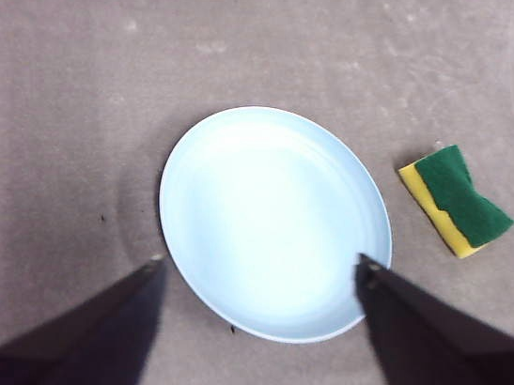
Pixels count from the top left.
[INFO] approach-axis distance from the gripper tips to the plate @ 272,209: 22 centimetres
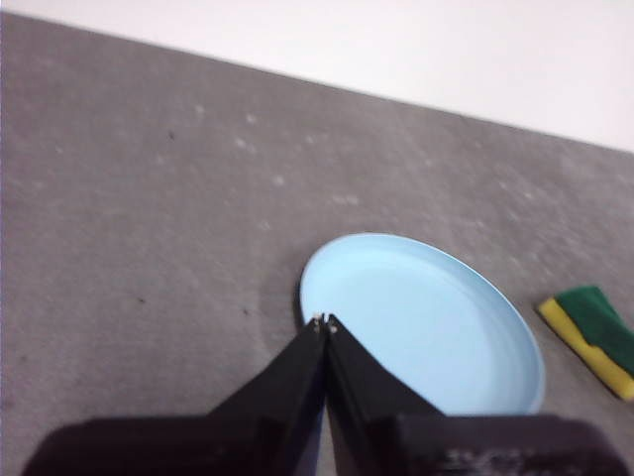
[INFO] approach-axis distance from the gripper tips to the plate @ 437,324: 22 centimetres
